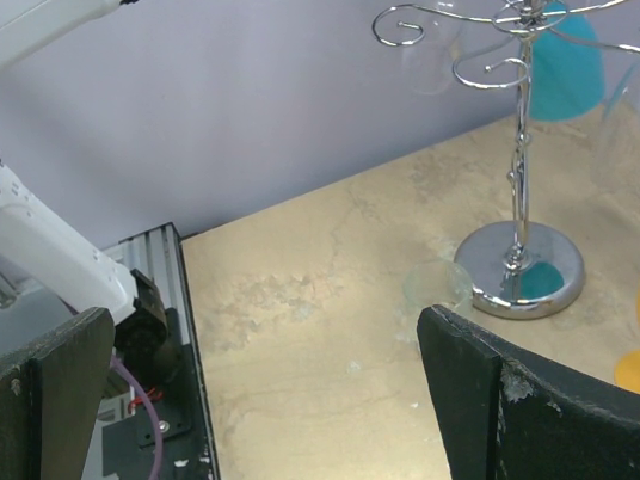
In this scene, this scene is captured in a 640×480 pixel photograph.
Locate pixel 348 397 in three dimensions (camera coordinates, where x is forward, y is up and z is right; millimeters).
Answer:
(589, -179, 31)

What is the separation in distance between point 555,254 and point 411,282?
6.75 inches

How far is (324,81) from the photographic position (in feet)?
2.615

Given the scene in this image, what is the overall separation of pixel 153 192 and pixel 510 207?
539mm

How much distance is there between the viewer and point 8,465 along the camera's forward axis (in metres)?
0.084

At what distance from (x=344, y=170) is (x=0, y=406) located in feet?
2.770

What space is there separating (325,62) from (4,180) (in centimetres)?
49.3

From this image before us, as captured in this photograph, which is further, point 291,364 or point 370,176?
point 370,176

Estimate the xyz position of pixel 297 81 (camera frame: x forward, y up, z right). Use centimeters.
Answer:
(78.4, 23.5, -3.5)

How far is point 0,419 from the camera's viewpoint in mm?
81

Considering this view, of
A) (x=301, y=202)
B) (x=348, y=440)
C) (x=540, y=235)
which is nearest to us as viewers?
(x=348, y=440)

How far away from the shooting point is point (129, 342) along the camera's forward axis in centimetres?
55.0

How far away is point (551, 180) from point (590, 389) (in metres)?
0.739

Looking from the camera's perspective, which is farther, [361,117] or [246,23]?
[361,117]

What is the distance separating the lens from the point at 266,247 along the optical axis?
79.1cm

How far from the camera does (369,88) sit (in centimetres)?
82.8

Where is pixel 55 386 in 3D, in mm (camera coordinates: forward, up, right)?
(103, -31, -56)

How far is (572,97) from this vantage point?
0.568 meters

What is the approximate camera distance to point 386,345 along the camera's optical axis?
0.628 m

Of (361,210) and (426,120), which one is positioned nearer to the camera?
(361,210)

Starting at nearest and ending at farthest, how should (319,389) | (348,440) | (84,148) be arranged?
(348,440) < (319,389) < (84,148)

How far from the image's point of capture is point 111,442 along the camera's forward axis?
0.593 metres

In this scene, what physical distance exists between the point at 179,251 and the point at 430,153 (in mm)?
436
